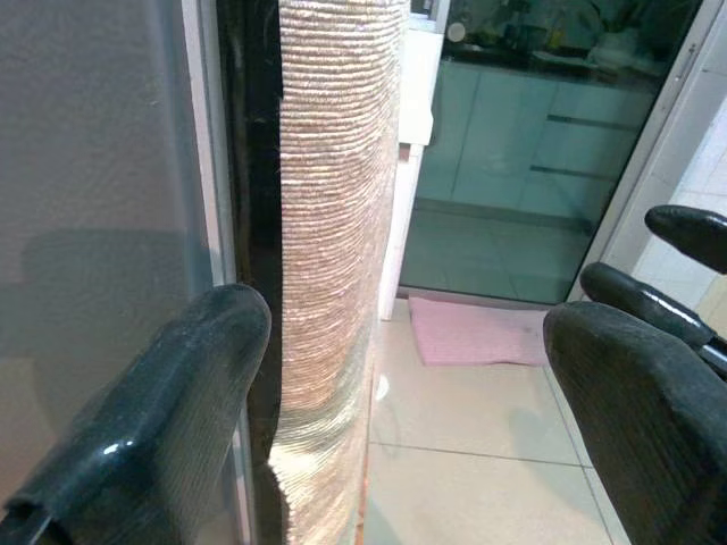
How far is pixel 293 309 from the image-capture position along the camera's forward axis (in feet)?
0.434

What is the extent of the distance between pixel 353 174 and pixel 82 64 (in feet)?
0.214

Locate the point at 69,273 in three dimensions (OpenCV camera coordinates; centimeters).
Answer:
(-8.1, -0.1, 12.4)

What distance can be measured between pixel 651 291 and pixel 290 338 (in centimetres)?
17.3

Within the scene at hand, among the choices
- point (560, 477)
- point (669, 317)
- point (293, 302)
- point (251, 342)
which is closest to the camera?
point (251, 342)

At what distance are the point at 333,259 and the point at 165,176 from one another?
48mm

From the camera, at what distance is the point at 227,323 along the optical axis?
81 mm

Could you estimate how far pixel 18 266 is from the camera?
0.124 m

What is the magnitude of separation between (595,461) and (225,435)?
0.064 metres

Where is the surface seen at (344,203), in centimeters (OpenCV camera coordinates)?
(-0.6, -2.0, 12.6)

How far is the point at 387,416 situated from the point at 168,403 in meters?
1.079

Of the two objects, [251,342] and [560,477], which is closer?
[251,342]

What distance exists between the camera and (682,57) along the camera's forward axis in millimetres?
1060

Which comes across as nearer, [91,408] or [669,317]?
[91,408]

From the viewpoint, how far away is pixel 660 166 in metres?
1.165

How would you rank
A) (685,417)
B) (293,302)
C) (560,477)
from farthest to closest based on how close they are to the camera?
(560,477)
(293,302)
(685,417)

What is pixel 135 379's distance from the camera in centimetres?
6.3

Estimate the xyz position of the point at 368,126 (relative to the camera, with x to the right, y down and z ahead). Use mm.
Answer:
(0, -39, 120)

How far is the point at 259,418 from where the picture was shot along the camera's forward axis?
0.151 meters

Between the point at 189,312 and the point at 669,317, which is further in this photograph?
the point at 669,317

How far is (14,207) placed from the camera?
4.50 inches

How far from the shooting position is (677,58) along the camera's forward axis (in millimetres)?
1085

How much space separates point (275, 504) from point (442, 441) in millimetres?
953
